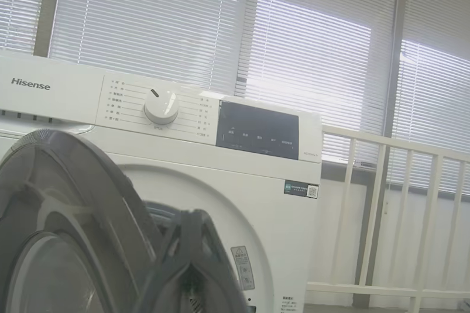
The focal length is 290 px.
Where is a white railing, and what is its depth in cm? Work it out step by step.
Location: (417, 291)
Endpoints: (432, 297), (460, 153)
Size in pixels = √((460 - 432)² + (297 - 153)²) = 147 px
True size ≈ 87.6 cm
Distance from the camera = focal length · true size / size in pixels = 290 · 87.6 / 147 = 172.8 cm
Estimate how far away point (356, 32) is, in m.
1.759
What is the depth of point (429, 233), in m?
1.632
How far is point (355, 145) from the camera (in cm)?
160.5
